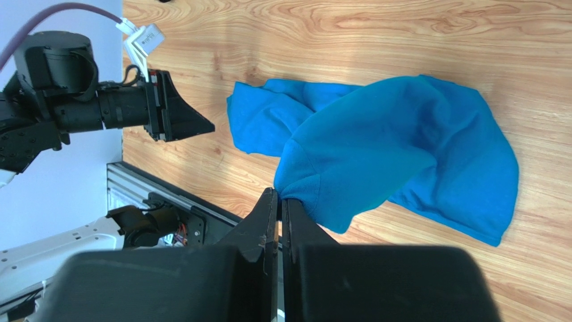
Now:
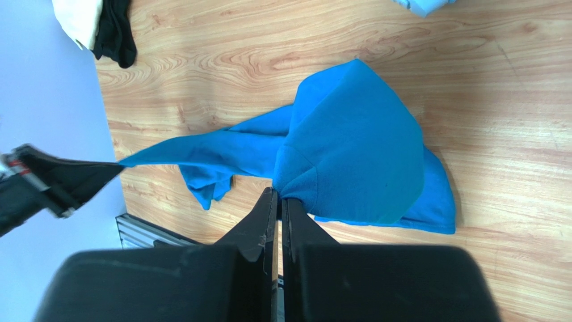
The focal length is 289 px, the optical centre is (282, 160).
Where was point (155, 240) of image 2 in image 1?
[151, 193]
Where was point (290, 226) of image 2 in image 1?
on the gripper
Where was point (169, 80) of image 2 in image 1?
[210, 23]
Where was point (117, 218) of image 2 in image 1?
[108, 165]
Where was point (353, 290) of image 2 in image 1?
on the gripper
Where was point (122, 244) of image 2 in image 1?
[108, 194]
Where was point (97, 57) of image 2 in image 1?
out of view
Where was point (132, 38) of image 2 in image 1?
out of view
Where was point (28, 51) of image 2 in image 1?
out of view
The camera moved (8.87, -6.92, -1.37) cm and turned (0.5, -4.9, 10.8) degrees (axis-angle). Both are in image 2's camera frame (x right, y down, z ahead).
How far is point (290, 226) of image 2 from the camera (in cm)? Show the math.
Same point in image 1: it moves with the camera, so can't triangulate
Estimated depth ≈ 9.3 cm
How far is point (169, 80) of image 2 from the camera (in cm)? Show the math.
Same point in image 1: (210, 23)
Lens distortion: small
Corrected for the turn = (210, 23) rotated by (-0.5, 4.9, -10.8) degrees = (212, 42)
Parallax in x = 212 - 169 = 43 px
Pixels from centre = 212 - 282 = -70 px
Depth = (focal length * move right - pixels from centre * move ahead) / parallax = (289 * 8.87 - (-70) * (-1.37)) / 43 = (2563.43 - 95.9) / 43 = 2467.53 / 43 = 57.4 cm
